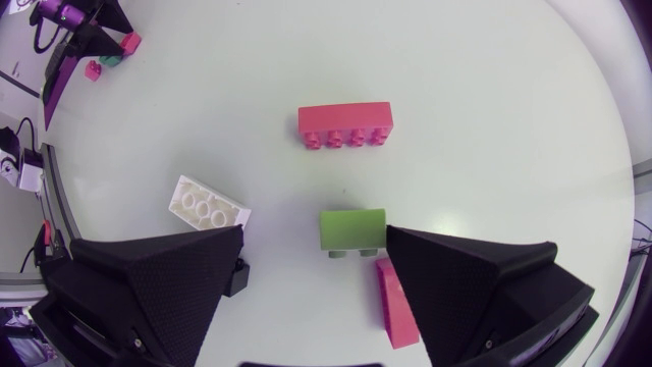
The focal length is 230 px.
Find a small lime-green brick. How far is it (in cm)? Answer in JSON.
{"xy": [355, 229], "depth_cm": 10.6}
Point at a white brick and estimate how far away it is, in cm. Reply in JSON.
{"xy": [208, 204], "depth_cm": 16.0}
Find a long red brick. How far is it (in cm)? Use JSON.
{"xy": [346, 124], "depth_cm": 14.9}
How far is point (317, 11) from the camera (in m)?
0.209
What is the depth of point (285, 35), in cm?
20.6
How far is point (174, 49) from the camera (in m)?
0.225
